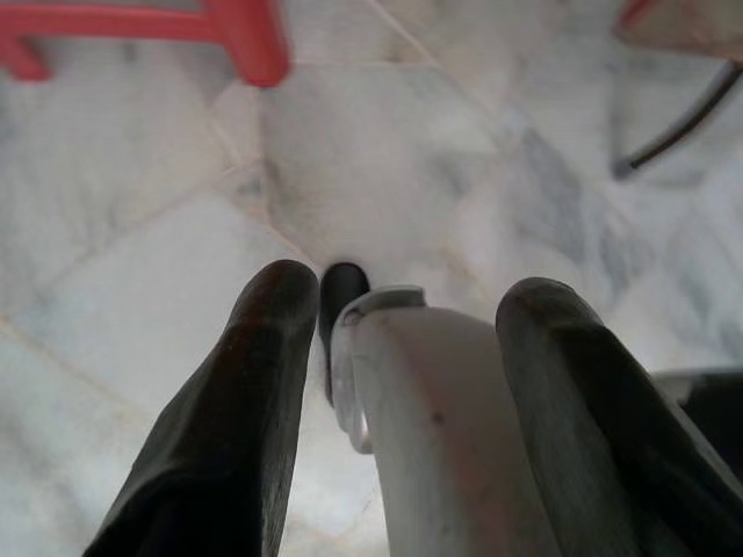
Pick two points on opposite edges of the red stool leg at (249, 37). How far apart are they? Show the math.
Physical size: about 6.4 cm
Endpoints: (227, 48), (280, 22)
Apparent size = sqrt((280 - 227)^2 + (48 - 22)^2) = 59 px
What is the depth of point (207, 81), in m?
0.597
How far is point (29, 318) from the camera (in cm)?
58.4
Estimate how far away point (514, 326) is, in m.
0.094
